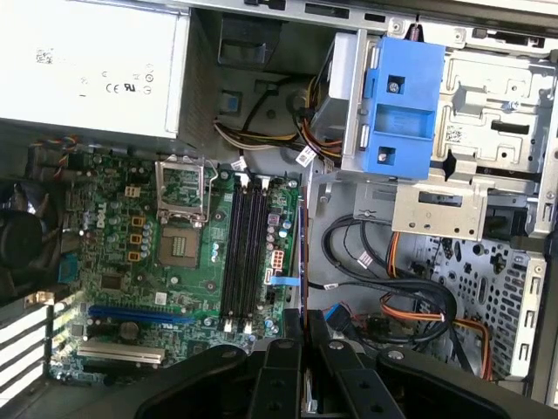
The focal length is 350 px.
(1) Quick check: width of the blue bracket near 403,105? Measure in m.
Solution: Close to 0.045 m.
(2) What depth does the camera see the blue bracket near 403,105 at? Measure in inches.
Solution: 8.2 in from the camera.
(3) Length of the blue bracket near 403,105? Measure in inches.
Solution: Maybe 3.2 in.
